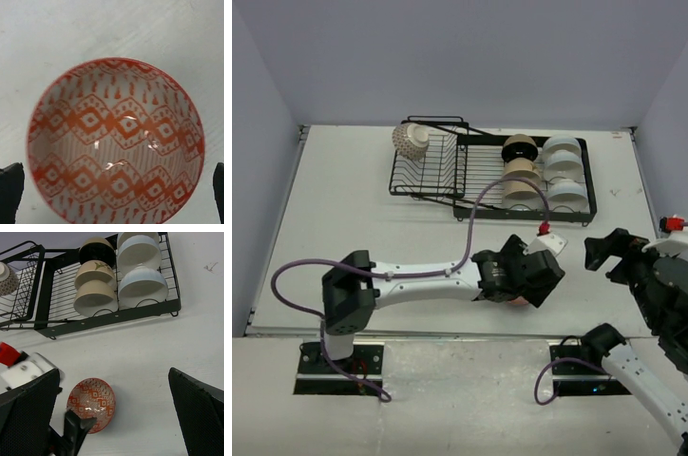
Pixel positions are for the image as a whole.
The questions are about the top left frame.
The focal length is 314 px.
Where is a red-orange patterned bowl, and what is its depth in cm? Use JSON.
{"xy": [115, 145], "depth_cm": 24.5}
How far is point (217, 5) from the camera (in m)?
0.247
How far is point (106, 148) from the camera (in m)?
0.245
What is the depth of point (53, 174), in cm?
22.7
